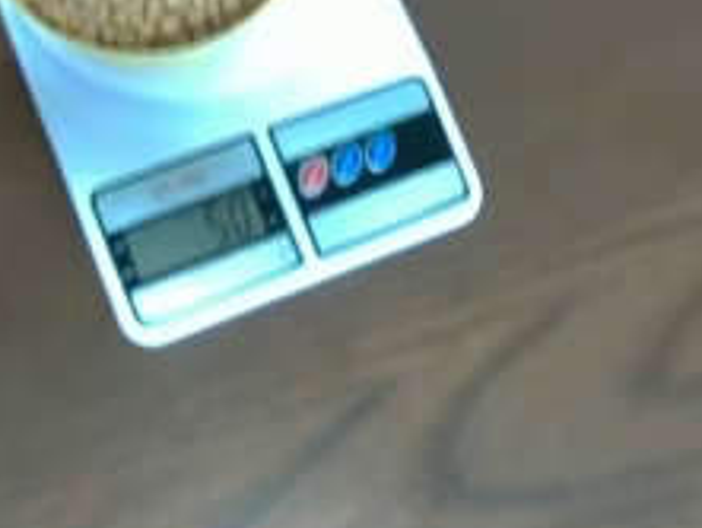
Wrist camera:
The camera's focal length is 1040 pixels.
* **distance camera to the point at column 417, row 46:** 41.8 cm
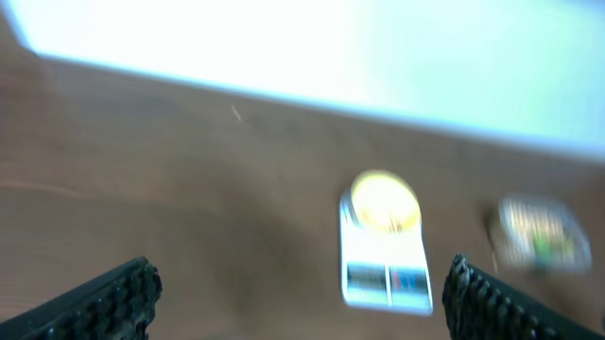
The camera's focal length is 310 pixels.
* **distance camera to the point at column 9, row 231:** 44.5 cm
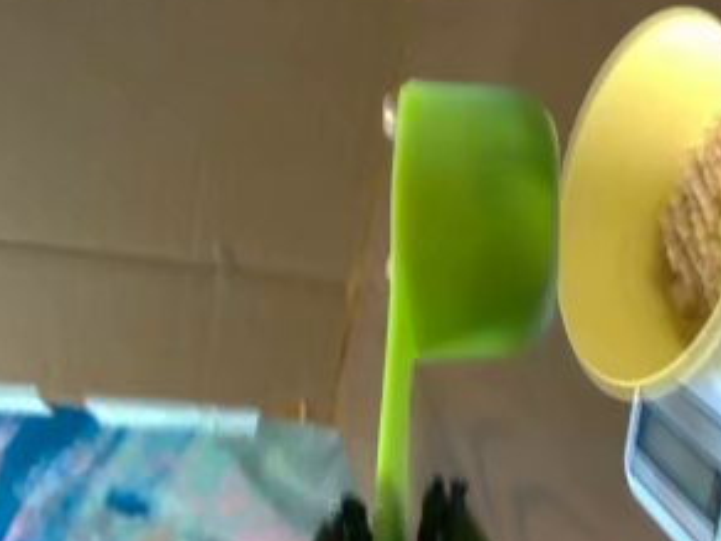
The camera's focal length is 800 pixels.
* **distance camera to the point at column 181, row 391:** 108.5 cm
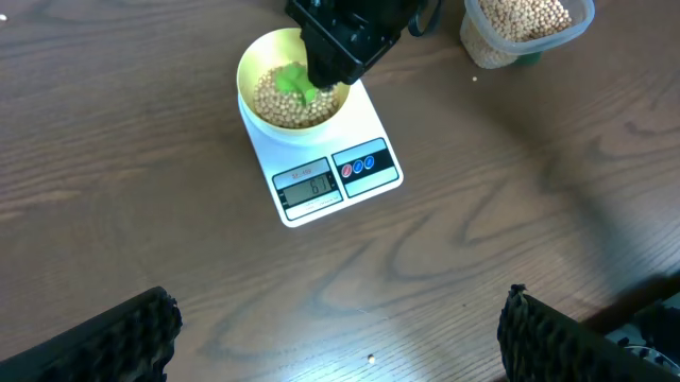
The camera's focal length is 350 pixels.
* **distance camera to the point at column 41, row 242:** 36.4 cm
